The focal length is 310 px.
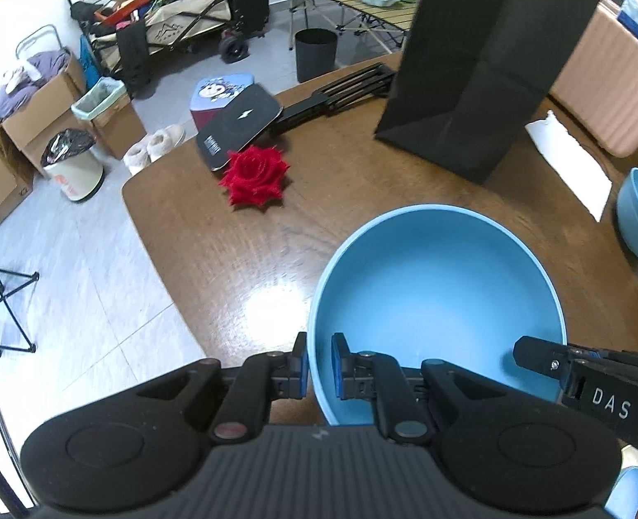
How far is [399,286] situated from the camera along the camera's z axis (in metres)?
0.19

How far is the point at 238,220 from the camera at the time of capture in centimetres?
26.5

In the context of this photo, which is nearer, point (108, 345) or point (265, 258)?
point (265, 258)

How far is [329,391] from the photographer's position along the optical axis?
13.7 centimetres

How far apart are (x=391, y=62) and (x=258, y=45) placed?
1.76m

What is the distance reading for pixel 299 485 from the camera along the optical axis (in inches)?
1.66

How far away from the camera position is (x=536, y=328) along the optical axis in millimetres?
152

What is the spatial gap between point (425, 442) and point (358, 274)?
0.13 meters

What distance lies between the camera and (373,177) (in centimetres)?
28.9

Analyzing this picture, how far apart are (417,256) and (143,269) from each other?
3.569 feet

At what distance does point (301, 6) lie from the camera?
1539mm

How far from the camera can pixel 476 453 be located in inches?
1.78

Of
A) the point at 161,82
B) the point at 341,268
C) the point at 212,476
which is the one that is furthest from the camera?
the point at 161,82

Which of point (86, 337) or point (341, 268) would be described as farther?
point (86, 337)

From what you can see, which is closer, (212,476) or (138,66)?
(212,476)

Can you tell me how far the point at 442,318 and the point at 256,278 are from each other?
145mm

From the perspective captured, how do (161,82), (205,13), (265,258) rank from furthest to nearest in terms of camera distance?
(161,82), (205,13), (265,258)

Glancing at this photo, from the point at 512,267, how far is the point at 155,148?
1.35 m

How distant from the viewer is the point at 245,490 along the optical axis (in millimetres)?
40

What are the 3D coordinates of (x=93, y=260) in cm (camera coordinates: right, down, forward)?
(-92.5, 0.0, 101.7)

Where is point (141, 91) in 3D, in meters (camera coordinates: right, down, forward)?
(-1.084, -1.027, 1.449)

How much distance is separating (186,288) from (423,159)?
0.26m

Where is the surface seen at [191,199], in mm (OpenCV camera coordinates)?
(-121, -57, 272)
